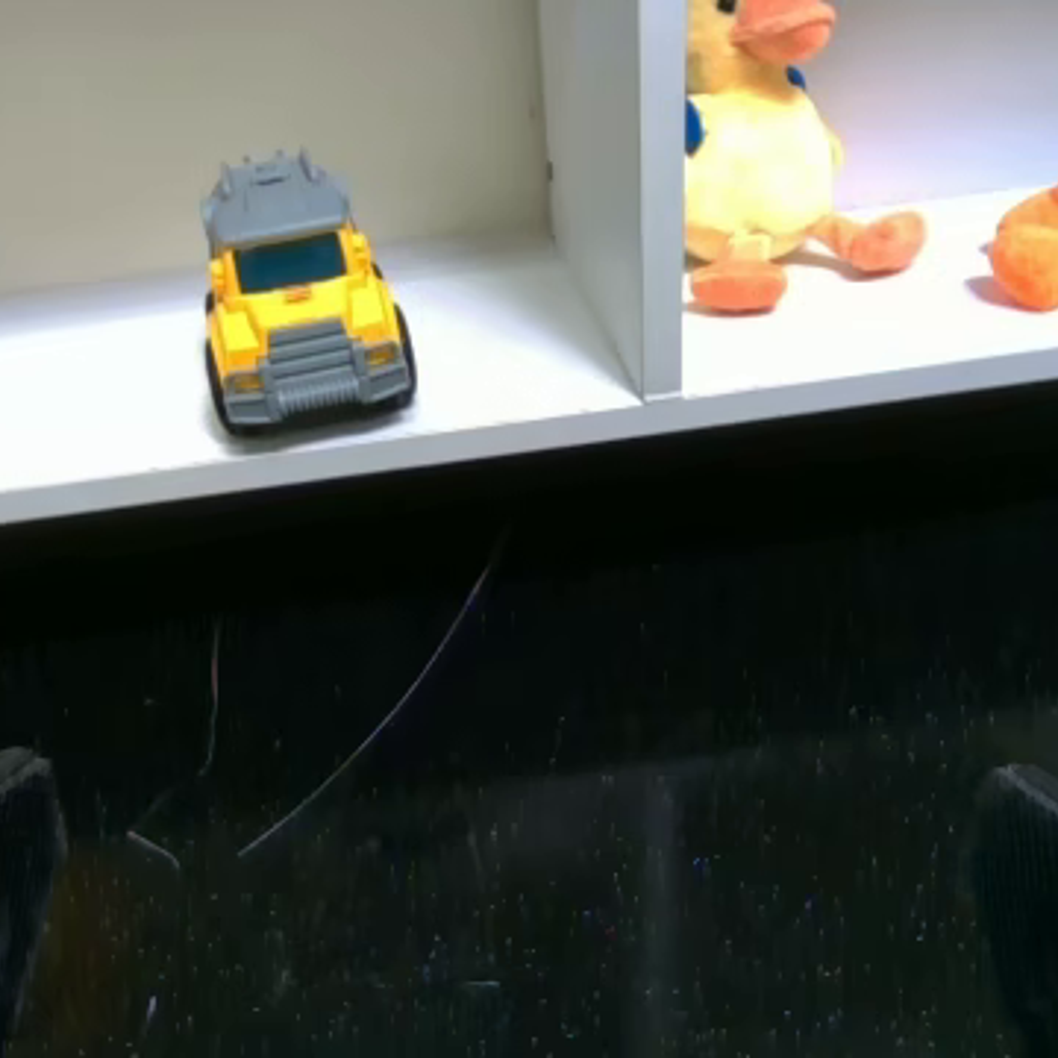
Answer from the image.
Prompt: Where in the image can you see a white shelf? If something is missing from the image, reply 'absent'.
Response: [7, 427]

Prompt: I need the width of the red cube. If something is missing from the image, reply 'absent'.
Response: absent

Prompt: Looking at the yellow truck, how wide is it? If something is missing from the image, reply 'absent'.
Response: 5.5 centimetres

